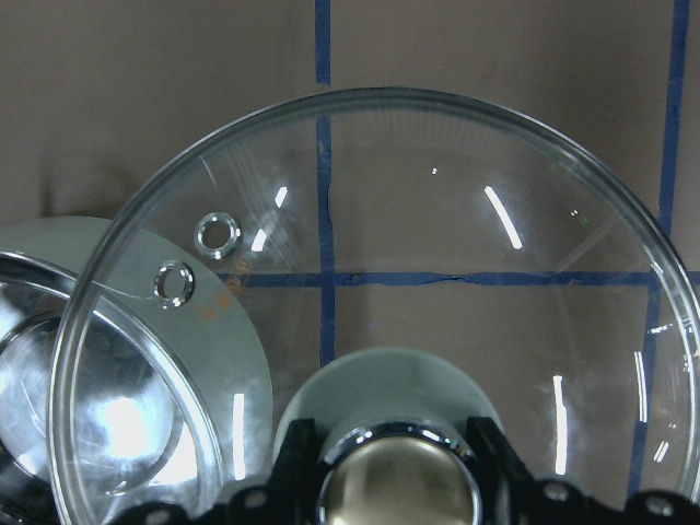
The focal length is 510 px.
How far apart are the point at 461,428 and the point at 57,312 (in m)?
0.283

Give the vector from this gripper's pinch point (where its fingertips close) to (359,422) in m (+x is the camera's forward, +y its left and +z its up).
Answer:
(-0.028, 0.010, 0.016)

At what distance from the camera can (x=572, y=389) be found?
1.215 ft

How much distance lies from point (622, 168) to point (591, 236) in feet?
0.173

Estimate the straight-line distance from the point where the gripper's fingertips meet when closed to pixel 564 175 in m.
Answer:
0.116

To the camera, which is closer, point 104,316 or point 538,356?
point 104,316

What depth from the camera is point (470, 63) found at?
336 millimetres

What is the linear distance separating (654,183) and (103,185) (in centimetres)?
37.9

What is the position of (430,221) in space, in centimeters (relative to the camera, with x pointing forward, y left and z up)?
(35.2, -5.4, 2.8)

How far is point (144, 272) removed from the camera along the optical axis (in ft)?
0.693

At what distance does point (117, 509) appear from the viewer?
1.059ft

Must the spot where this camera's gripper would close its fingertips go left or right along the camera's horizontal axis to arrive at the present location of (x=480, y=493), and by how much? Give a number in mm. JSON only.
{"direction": "right", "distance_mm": 23}

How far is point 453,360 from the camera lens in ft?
1.208

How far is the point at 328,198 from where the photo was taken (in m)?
0.351

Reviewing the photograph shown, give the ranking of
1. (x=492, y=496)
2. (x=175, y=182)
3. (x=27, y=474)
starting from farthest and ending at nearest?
1. (x=27, y=474)
2. (x=175, y=182)
3. (x=492, y=496)

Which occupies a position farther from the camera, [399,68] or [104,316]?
[399,68]

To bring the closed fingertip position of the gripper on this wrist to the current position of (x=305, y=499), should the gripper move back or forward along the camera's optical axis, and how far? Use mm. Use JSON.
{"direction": "back", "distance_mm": 26}

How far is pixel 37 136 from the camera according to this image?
0.348 m

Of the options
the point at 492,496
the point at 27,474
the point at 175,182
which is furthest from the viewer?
the point at 27,474

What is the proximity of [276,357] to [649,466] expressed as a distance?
11.39 inches

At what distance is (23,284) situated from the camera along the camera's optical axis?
238mm

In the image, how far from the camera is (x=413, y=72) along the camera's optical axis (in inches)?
13.29

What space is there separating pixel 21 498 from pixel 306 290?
0.230 metres

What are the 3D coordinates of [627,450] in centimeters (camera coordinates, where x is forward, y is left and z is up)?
(37.7, -20.4, -13.9)

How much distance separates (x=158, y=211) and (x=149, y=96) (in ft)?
0.615

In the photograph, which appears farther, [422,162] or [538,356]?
[538,356]

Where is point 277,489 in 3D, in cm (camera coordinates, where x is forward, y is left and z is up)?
(11.5, 1.7, -5.1)
